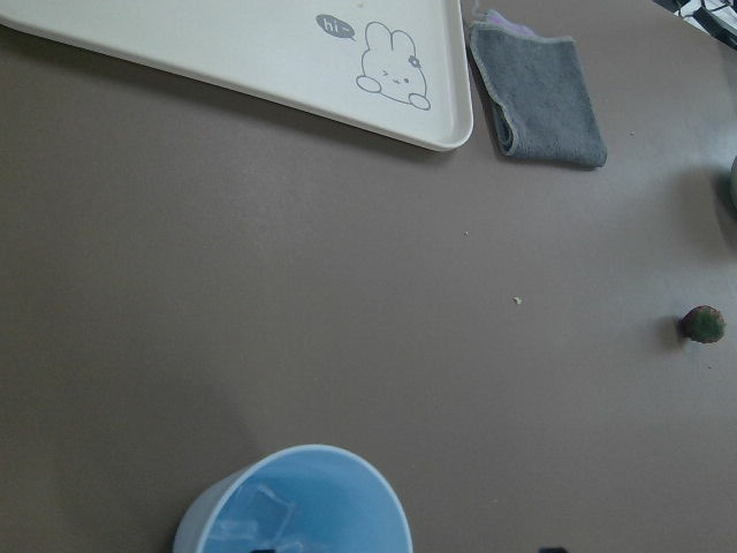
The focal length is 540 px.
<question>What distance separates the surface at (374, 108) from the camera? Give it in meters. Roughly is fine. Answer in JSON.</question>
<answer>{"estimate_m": 0.35}</answer>
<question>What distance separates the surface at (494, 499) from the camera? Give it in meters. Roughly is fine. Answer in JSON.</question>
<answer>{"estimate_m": 0.31}</answer>
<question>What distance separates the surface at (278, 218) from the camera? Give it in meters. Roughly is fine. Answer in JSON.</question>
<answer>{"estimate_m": 0.30}</answer>
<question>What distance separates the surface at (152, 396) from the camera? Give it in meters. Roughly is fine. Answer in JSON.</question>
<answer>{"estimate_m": 0.24}</answer>
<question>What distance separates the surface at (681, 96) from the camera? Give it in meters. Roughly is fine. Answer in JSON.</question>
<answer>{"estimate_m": 0.60}</answer>
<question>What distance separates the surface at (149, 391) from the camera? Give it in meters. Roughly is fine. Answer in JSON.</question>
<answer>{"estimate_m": 0.24}</answer>
